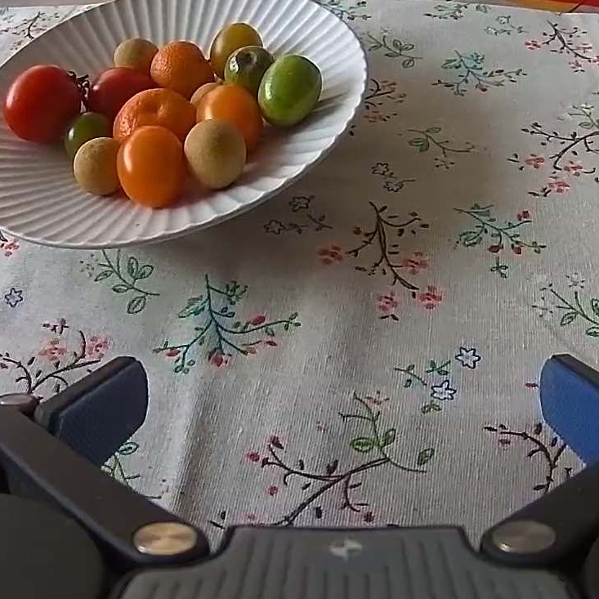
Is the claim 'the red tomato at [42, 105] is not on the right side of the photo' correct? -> Yes.
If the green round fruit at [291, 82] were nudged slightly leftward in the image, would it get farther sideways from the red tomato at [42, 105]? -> No.
